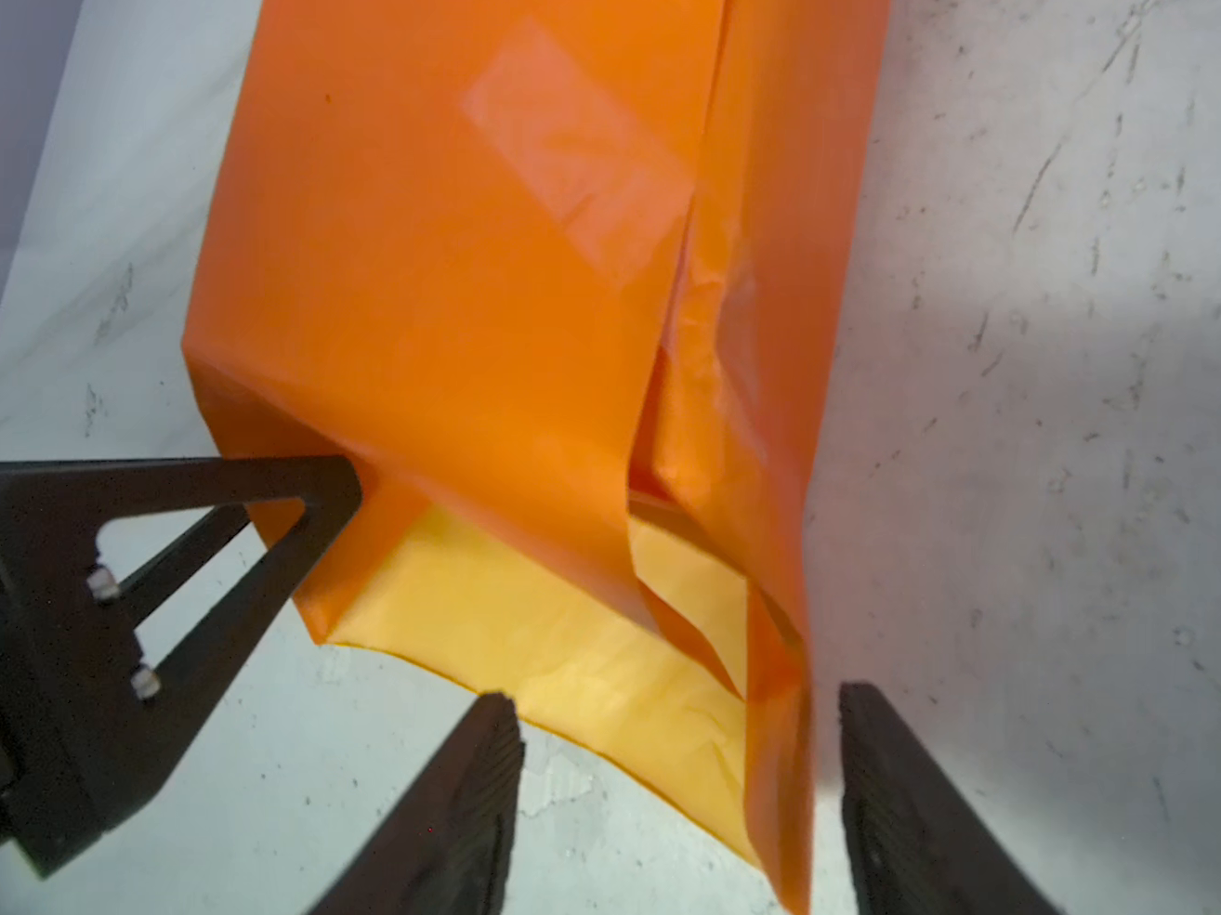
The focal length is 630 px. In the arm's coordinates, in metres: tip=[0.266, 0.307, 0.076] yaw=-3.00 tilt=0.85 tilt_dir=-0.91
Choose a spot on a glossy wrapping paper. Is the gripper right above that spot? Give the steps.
Glossy wrapping paper: at (517, 292)
Going straight down, the gripper lands at: (799, 657)
Offset right in the picture ~ -0.024 m
Offset up in the picture ~ 0.063 m
Picture right, in the arm's axes = (cos(yaw), sin(yaw)) = (cos(-3.00), sin(-3.00)) = (-0.990, -0.141)
Picture up, in the arm's axes = (-sin(yaw), cos(yaw)) = (0.141, -0.990)
Move = offset right * picture right + offset up * picture up = -0.024 * (-0.990, -0.141) + 0.063 * (0.141, -0.990) = (0.033, -0.059) m
Target = tip + move = (0.266, 0.307) + (0.033, -0.059) = (0.299, 0.248) m
Distance to move = sqrt(0.033**2 + (-0.059)**2) = 0.068 m
Lined up (within 0.02 m)? 0.068 >= 0.02, so no
